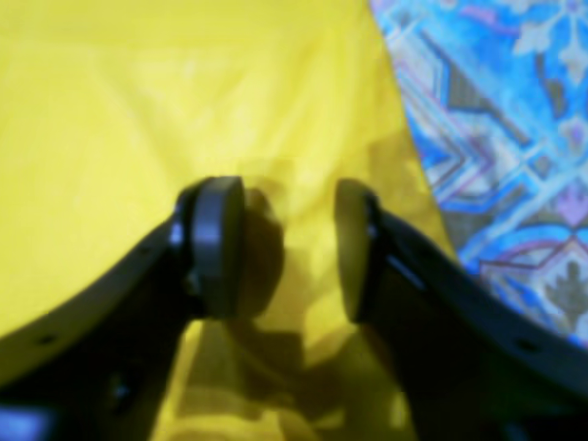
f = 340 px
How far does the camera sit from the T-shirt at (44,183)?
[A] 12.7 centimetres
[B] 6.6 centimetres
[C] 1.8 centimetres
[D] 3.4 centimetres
[A]
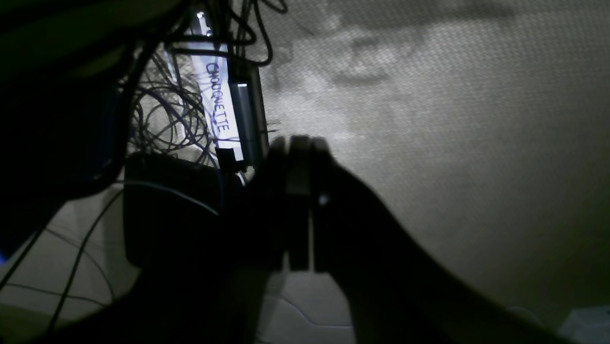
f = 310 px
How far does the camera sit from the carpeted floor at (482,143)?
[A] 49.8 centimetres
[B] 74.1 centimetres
[B]
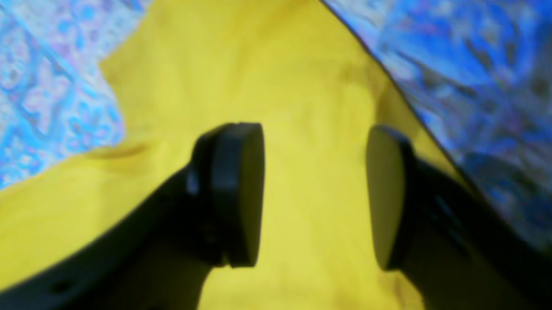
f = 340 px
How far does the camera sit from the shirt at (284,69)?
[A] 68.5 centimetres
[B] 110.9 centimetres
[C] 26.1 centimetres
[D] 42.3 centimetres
[C]
